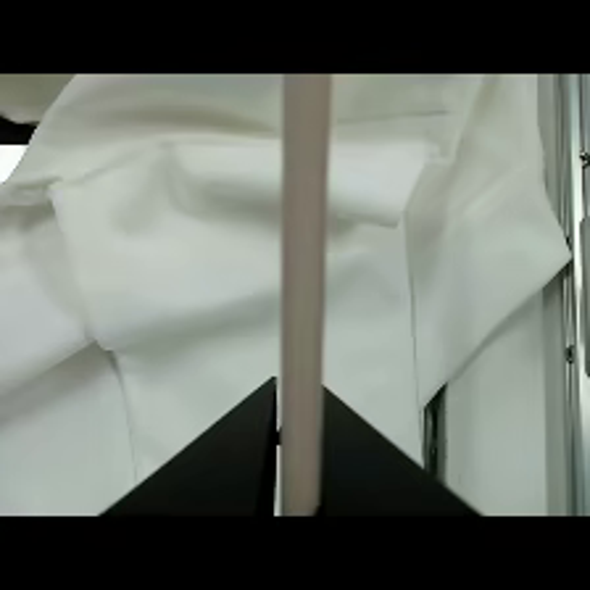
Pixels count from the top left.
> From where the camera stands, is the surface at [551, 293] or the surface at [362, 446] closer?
surface at [362, 446]
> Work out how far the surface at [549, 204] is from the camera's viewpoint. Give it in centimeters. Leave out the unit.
37.4
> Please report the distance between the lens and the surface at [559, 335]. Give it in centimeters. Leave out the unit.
37.7
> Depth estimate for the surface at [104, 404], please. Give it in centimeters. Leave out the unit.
35.0
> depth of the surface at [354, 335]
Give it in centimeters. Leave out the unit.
36.6
